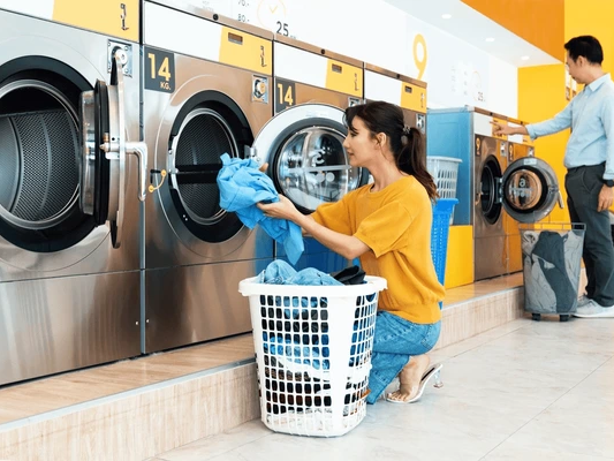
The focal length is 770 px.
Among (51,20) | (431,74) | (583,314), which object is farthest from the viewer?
(431,74)

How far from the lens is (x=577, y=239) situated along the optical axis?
15.0 feet

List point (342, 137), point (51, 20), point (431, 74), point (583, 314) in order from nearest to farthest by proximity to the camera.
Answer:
1. point (51, 20)
2. point (342, 137)
3. point (583, 314)
4. point (431, 74)

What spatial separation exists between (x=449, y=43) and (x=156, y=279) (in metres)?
4.28

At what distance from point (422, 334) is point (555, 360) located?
1111mm

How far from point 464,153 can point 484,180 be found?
0.38 meters

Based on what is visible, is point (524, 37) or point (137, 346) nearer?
point (137, 346)

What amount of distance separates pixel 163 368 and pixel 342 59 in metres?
1.94

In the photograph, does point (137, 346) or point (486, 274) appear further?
point (486, 274)

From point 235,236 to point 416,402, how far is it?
3.05 ft

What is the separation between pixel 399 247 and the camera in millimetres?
2582

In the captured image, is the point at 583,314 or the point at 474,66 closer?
the point at 583,314

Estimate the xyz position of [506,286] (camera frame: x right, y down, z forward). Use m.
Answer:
(1.27, 0.36, 4.91)

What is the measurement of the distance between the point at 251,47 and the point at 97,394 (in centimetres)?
161

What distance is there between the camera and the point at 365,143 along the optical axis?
2.67m

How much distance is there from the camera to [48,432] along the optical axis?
182cm

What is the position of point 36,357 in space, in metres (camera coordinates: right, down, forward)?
(-0.79, 0.37, 2.25)

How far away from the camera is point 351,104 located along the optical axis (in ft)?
12.6

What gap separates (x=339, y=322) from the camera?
89.2 inches

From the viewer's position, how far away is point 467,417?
253 cm

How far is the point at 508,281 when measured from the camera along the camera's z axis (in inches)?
205

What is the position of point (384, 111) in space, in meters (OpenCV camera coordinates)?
(0.27, -0.41, 2.65)

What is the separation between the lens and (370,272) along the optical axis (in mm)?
2711
